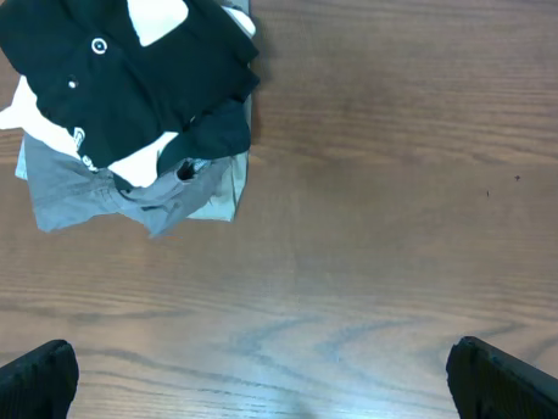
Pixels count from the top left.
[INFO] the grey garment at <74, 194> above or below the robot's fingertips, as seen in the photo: above
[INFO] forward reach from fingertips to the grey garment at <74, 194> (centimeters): 33.2
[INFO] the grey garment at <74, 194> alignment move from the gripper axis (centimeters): left by 20.8, down by 9.5
